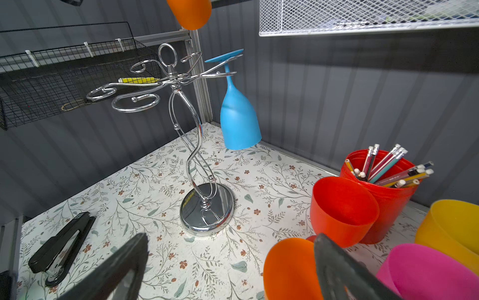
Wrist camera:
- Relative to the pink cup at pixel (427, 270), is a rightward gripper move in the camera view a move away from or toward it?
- toward
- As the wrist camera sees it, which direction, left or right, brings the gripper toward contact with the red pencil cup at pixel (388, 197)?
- right
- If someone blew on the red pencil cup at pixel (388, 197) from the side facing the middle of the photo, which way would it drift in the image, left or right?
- right
